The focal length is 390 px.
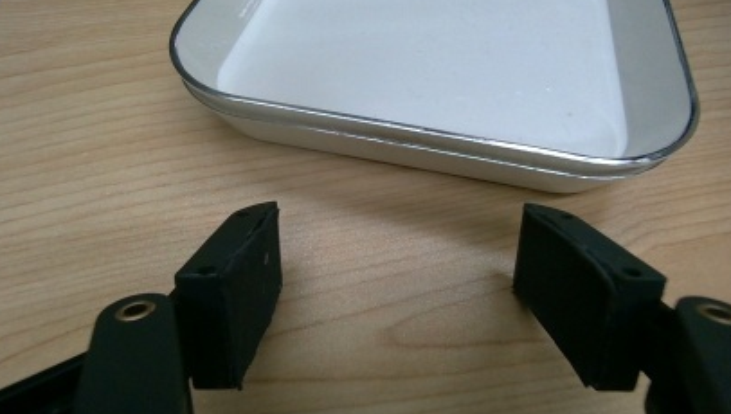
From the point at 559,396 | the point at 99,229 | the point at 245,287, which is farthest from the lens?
the point at 99,229

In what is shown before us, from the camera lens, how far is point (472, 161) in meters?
0.109

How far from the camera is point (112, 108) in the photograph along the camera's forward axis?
14.4cm

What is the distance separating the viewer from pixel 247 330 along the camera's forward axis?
74 millimetres

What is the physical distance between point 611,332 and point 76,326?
0.419 ft

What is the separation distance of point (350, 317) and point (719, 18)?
215mm

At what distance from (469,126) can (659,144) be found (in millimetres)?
55

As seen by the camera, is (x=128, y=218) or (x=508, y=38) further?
(x=508, y=38)

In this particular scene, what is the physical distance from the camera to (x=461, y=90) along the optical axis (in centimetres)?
14.4

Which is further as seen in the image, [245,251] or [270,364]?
[270,364]

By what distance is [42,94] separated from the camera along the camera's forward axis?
14.7 centimetres

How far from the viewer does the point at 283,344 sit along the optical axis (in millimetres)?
105

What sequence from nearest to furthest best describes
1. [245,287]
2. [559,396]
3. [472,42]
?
1. [245,287]
2. [559,396]
3. [472,42]

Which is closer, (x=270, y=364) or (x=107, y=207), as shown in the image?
(x=270, y=364)

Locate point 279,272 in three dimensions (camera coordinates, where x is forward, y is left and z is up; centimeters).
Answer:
(9.8, 2.1, -1.6)

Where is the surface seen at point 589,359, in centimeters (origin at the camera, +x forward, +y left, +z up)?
(7.1, -4.1, -2.8)

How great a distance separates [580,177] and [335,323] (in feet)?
0.255

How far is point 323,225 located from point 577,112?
9.8 centimetres

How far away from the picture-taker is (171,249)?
11.7cm

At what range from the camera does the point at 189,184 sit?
0.421 feet

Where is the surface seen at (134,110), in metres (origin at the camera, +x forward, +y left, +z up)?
(0.144, 0.086, 0.036)

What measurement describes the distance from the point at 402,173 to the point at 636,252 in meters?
0.076

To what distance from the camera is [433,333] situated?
107mm
